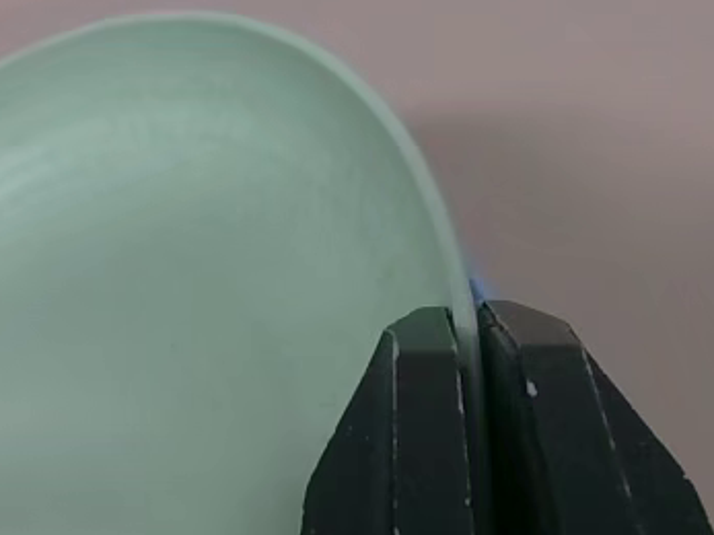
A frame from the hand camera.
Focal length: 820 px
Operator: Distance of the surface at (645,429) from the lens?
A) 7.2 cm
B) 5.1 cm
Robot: A
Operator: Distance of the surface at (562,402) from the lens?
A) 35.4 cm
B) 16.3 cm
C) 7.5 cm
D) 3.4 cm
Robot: C
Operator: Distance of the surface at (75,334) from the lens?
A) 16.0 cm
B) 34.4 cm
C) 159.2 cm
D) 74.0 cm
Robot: A
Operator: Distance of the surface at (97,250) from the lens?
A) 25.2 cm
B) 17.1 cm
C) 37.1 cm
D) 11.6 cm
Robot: B
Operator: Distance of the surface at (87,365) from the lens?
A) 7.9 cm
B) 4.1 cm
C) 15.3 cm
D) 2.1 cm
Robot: C
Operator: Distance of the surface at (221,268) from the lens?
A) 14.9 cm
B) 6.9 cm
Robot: A
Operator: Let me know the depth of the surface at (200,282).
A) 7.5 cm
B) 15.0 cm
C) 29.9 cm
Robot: B
